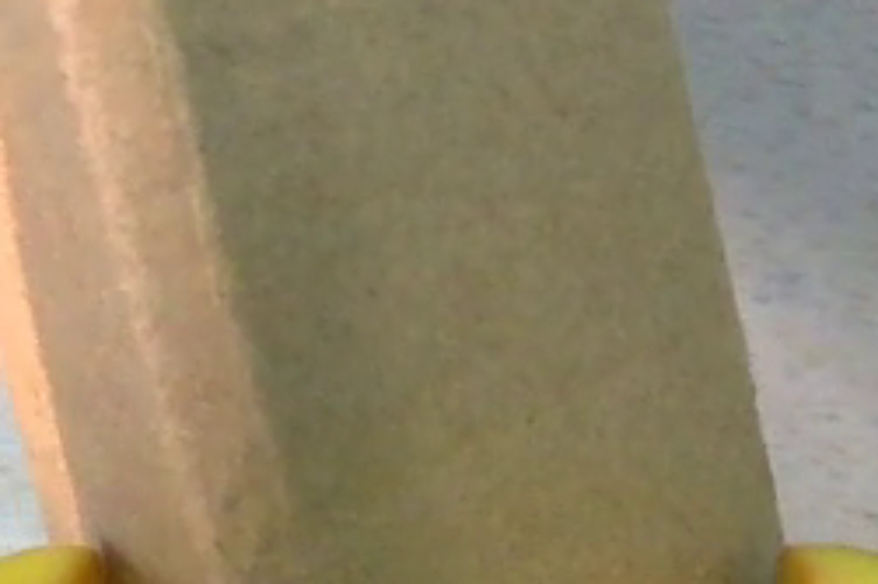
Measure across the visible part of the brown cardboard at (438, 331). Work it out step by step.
Actual size ~ 5.2 cm
Edges: (25, 428), (723, 266)
Size in the image = sqrt((723 - 25)**2 + (428 - 266)**2) = 717 px
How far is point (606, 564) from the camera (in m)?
0.09
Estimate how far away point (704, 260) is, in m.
0.10
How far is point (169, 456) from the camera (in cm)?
7.8
